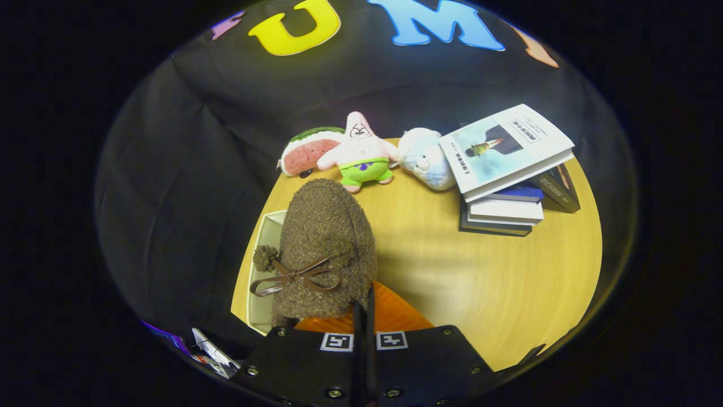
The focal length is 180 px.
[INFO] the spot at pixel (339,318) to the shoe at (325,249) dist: 5.3 centimetres
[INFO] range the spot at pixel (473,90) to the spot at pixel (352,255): 64.3 centimetres
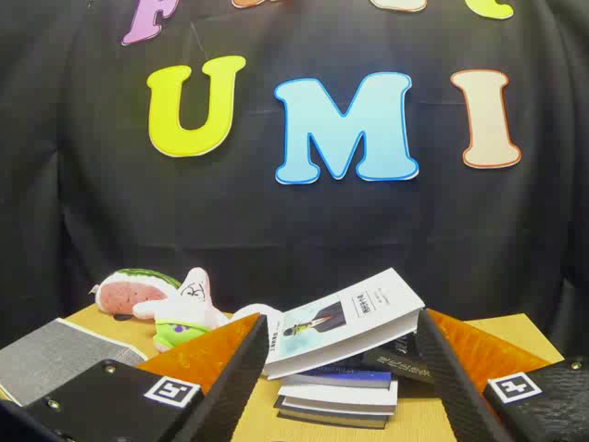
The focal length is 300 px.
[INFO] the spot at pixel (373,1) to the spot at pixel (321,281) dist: 92.6 centimetres
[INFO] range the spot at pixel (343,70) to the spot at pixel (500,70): 45.0 centimetres
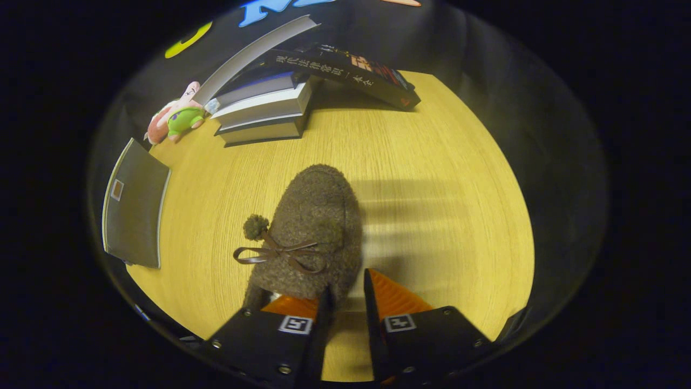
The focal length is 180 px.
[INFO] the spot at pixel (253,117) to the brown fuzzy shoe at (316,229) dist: 23.7 centimetres
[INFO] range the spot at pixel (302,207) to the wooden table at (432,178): 17.6 centimetres
